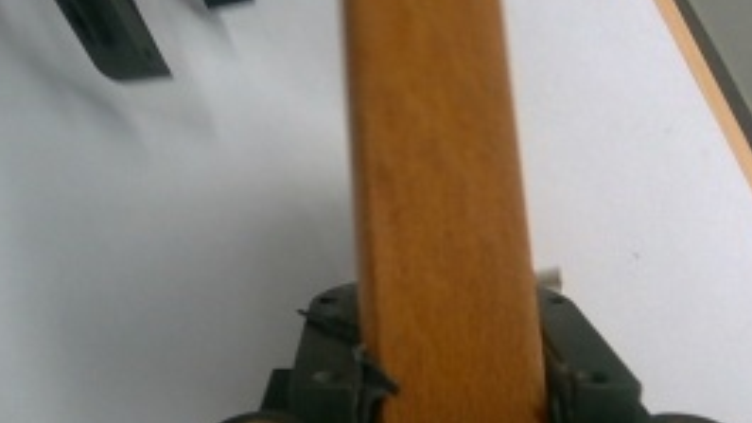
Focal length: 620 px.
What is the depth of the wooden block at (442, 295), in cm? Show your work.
True size ≈ 2.4 cm
Opposite edges: (361, 302), (534, 289)
Size in the image = √((534 - 361)² + (302 - 289)²) = 173 px
Depth = focal length · true size / size in the image = 620 · 2.4 / 173 = 8.6 cm
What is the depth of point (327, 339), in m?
0.094
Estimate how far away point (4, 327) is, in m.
0.192
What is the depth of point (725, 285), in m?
0.352
